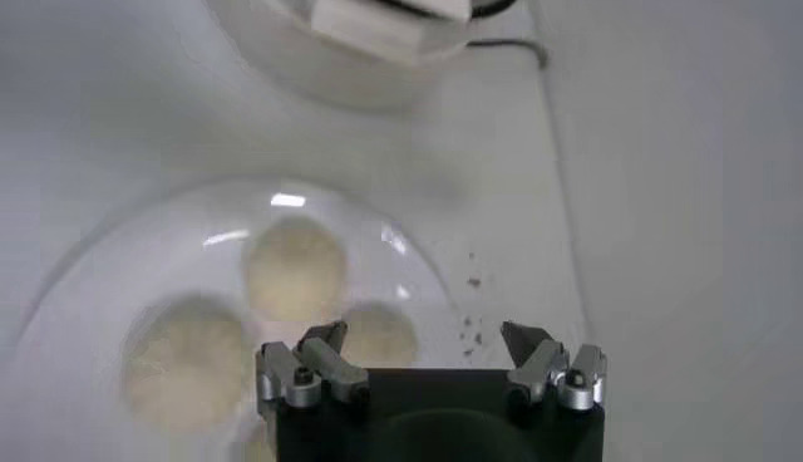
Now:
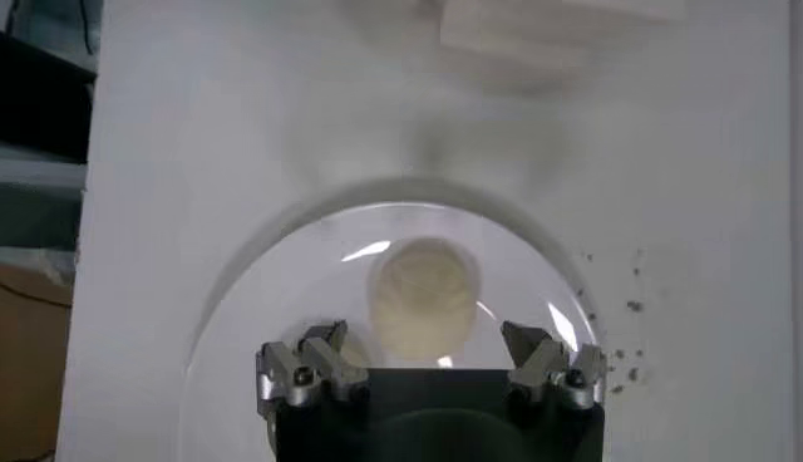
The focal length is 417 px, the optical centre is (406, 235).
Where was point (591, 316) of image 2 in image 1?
[445, 289]
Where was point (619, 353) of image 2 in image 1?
[466, 321]
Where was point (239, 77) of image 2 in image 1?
[107, 62]
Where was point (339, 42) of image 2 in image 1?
[214, 49]
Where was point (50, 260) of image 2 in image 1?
out of view
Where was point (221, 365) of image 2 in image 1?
[63, 341]
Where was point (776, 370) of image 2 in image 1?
[577, 330]
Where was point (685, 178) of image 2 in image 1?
[500, 185]
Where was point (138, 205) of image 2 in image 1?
out of view
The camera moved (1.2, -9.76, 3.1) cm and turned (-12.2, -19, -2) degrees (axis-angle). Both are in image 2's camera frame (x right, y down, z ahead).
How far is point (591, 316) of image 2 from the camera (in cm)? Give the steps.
Same point in image 1: (445, 289)
Lens distortion: small
With the camera's turn undone = (445, 289) rotated by (12.2, 19, 2) degrees = (594, 204)
Parallax in y = 204 - 316 = -112 px
Pixels from centre = 204 - 235 = -31 px
Depth = (focal length * move down - pixels from centre * move ahead) / parallax = (417 * (-9.76) - (-31) * 3.1) / (-112) = (-4069.92 - (-96.1)) / (-112) = -3973.82 / (-112) = 35.5 cm
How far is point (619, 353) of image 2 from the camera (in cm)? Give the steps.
Same point in image 1: (466, 321)
Lens distortion: small
With the camera's turn undone = (466, 321) rotated by (12.2, 19, 2) degrees = (615, 239)
Parallax in y = 239 - 353 = -114 px
Pixels from centre = 239 - 235 = 4 px
Depth = (focal length * move down - pixels from centre * move ahead) / parallax = (417 * (-9.76) - 4 * 3.1) / (-114) = (-4069.92 - 12.4) / (-114) = -4082.32 / (-114) = 35.8 cm
